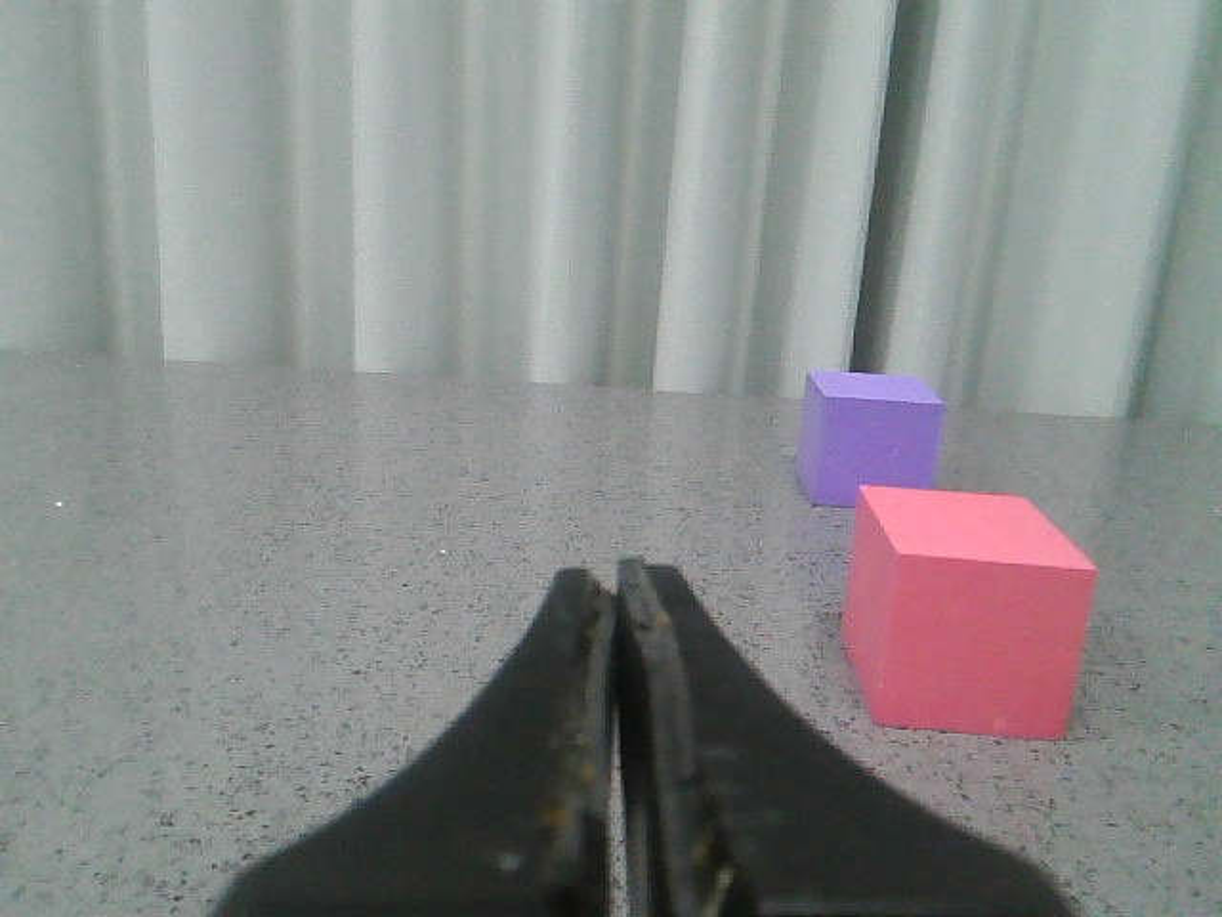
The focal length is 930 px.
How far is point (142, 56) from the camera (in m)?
0.672
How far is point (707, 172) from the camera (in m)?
0.672
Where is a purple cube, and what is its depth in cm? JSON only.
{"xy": [871, 428], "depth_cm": 47.7}
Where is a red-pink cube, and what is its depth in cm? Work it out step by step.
Position in the image: (969, 591)
Edge pixels: (846, 601), (1086, 622)
Apparent span = √((1086 − 846)² + (622 − 601)²) = 241 px
Actual span ≈ 7.9 cm
Distance = focal length × actual span / apparent span = 930 × 7.9 / 241 = 30.5 cm
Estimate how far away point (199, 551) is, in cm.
39.9
